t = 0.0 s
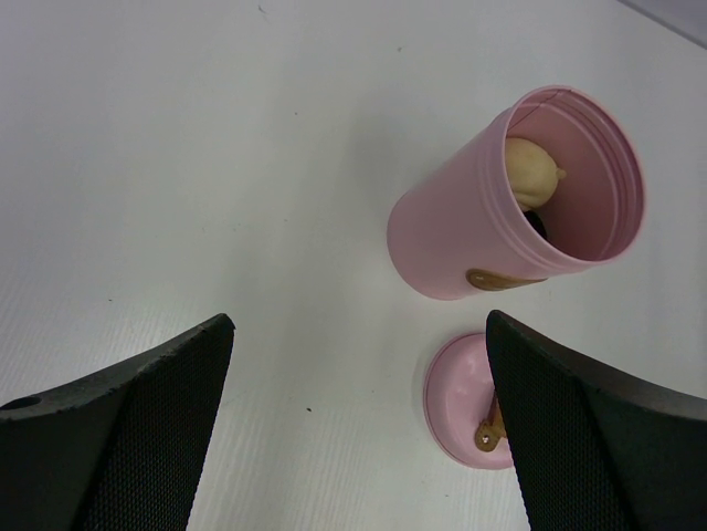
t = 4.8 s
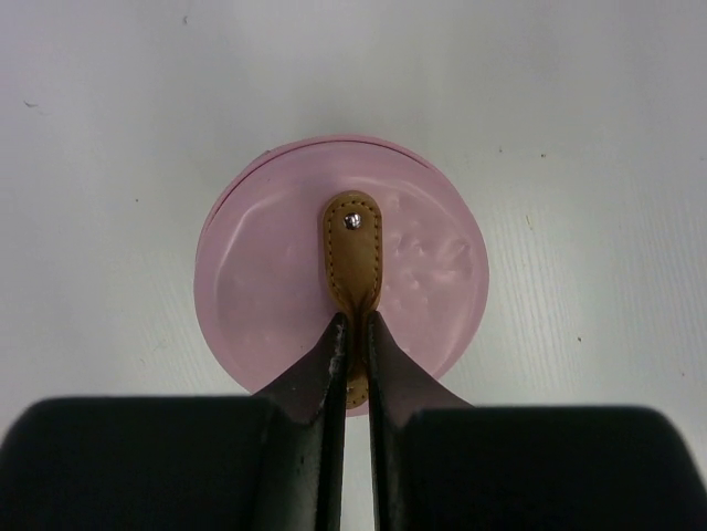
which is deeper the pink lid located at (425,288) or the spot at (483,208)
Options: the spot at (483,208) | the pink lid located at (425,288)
the spot at (483,208)
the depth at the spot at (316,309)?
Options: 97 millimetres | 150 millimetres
150 millimetres
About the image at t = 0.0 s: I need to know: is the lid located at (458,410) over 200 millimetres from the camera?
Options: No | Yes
Yes
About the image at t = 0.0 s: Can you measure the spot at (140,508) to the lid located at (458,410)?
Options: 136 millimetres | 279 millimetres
279 millimetres
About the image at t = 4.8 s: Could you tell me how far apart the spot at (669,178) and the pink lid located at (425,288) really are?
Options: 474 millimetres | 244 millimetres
244 millimetres
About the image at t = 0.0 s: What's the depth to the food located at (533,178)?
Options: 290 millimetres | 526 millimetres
290 millimetres
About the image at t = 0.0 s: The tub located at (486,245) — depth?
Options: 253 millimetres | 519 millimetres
253 millimetres
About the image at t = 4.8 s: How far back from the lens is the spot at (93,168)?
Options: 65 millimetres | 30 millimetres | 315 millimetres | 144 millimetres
315 millimetres
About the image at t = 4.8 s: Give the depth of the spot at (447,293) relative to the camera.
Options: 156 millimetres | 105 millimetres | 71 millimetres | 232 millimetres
156 millimetres
